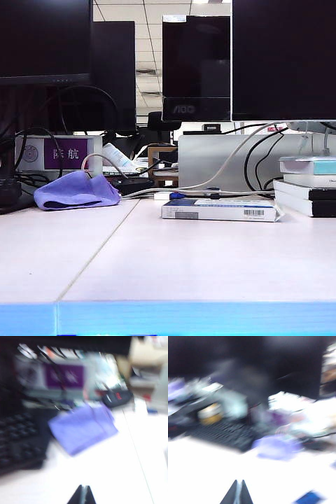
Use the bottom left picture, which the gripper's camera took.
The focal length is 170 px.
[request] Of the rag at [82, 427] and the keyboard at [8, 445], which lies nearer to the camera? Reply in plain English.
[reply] Measured from the camera, the closer of the rag at [82, 427] and the keyboard at [8, 445] is the keyboard.
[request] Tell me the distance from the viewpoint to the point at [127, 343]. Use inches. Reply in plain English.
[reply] Measured from the camera, the point at [127, 343] is 10.1 inches away.
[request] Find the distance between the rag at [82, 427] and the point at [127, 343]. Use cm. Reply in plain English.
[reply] As the crow flies, the rag at [82, 427] to the point at [127, 343] is 26.3 centimetres.
